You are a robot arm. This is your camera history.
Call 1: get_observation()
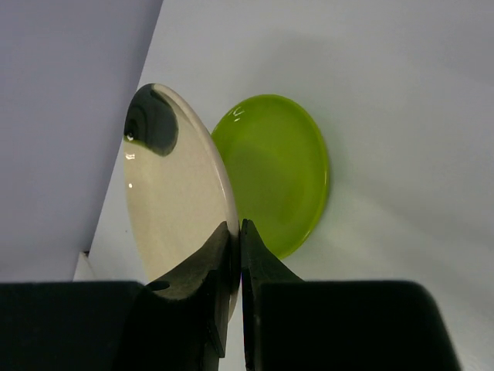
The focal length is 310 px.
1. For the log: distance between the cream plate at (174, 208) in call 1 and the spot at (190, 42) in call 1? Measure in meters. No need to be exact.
approx. 0.27m
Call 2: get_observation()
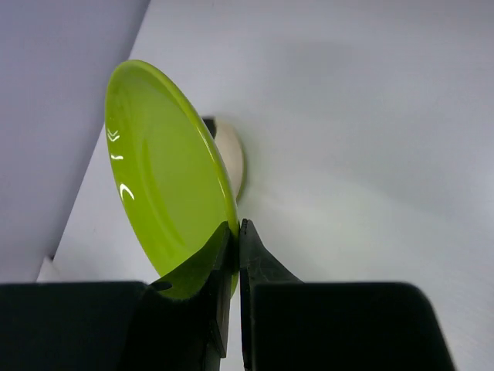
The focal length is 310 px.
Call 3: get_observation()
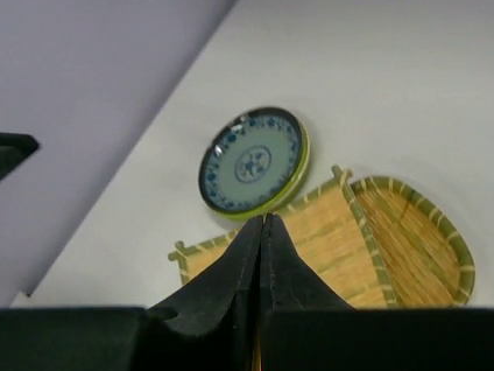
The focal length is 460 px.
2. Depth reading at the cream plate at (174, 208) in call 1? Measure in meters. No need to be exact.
approx. 0.20m
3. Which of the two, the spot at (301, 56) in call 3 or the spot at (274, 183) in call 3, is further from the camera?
the spot at (301, 56) in call 3
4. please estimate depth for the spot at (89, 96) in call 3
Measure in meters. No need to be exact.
approx. 0.73m
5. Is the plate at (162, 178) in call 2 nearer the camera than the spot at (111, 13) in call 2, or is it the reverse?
the plate at (162, 178) in call 2
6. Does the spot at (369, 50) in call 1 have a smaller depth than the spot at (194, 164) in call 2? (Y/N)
N
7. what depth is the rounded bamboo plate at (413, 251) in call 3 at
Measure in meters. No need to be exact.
approx. 0.41m
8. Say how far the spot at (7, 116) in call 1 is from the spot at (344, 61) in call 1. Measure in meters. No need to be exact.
approx. 0.44m
